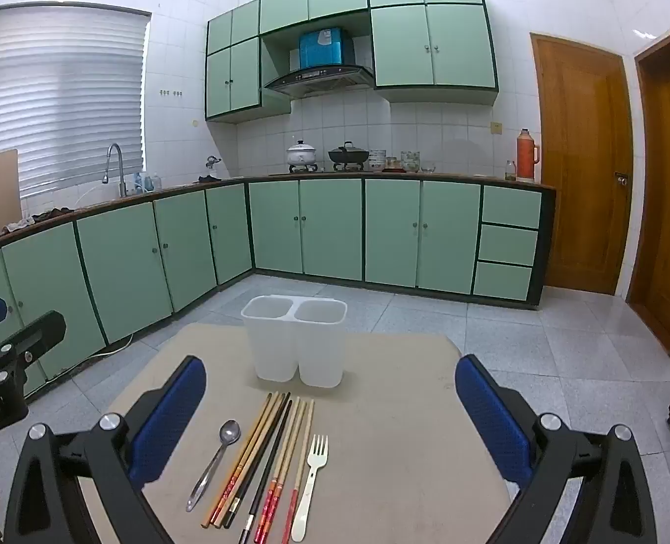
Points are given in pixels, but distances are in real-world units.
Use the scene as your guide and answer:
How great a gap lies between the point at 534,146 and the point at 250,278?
7.448ft

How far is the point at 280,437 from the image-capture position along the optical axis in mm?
353

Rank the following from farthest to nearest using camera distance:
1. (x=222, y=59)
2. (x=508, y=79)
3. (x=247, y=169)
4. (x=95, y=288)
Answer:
(x=247, y=169) > (x=222, y=59) > (x=508, y=79) > (x=95, y=288)

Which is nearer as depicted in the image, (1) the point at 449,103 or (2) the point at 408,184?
(2) the point at 408,184

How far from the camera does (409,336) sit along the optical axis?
579 mm

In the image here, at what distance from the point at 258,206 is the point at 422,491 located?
2.195m

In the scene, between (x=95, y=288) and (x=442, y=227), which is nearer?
(x=95, y=288)

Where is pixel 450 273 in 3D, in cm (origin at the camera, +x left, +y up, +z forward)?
(-71.7, -1.1, 179.6)

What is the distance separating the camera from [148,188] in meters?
1.861

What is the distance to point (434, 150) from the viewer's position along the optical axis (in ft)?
6.729

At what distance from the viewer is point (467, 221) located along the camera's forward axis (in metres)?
1.646

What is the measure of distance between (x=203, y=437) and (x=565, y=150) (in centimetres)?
252.9

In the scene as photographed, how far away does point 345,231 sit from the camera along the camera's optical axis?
1994 millimetres

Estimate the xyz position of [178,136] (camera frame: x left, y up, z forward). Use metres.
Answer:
(1.269, 1.104, 2.051)

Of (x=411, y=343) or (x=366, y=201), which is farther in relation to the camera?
(x=366, y=201)

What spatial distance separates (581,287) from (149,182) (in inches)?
136.40

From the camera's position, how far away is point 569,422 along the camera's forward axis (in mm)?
791

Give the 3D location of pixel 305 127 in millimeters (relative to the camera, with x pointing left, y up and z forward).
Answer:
(249, 1240, 2396)

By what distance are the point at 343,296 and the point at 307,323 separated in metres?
1.580

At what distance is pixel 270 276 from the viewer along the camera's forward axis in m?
2.383

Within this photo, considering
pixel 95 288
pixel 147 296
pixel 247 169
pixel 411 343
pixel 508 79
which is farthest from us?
pixel 247 169

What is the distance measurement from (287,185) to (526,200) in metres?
1.559

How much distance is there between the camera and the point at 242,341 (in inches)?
22.65
